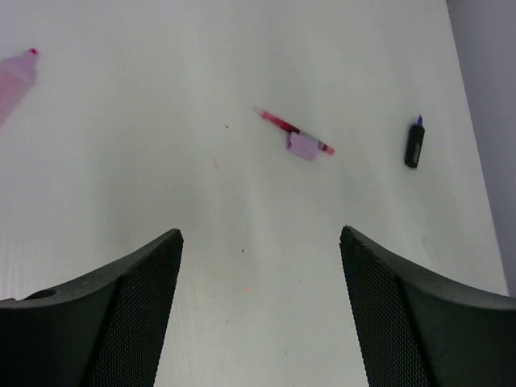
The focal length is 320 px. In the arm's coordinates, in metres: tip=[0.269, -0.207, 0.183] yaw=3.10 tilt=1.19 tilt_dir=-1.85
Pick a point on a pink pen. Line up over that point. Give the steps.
Pink pen: pixel (276, 121)
Where the gripper would land: (166, 253)
Offset right in the picture ≈ 0.117 m
Offset up in the picture ≈ 0.160 m
Picture right, in the arm's axes = (cos(yaw), sin(yaw)) = (cos(3.10), sin(3.10)) = (-0.999, 0.042)
Picture up, in the arm's axes = (-sin(yaw), cos(yaw)) = (-0.042, -0.999)
Move = offset right * picture right + offset up * picture up = 0.117 * (-0.999, 0.042) + 0.160 * (-0.042, -0.999) = (-0.124, -0.155) m
Goal = tip + move = (0.269, -0.207) + (-0.124, -0.155) = (0.145, -0.362) m
Length of the move = sqrt((-0.124)^2 + (-0.155)^2) = 0.198 m
Lined up before moving (within 0.02 m)? 0.198 >= 0.02, so no
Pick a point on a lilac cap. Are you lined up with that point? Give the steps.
Lilac cap: pixel (303, 147)
Where the gripper would land: (166, 253)
Offset right in the picture ≈ 0.151 m
Offset up in the picture ≈ 0.130 m
Picture right, in the arm's axes = (cos(yaw), sin(yaw)) = (cos(3.10), sin(3.10)) = (-0.999, 0.042)
Picture up, in the arm's axes = (-sin(yaw), cos(yaw)) = (-0.042, -0.999)
Move = offset right * picture right + offset up * picture up = 0.151 * (-0.999, 0.042) + 0.130 * (-0.042, -0.999) = (-0.156, -0.124) m
Goal = tip + move = (0.269, -0.207) + (-0.156, -0.124) = (0.113, -0.331) m
Length of the move = sqrt((-0.156)^2 + (-0.124)^2) = 0.199 m
Lined up (within 0.02 m)? 0.199 >= 0.02, so no
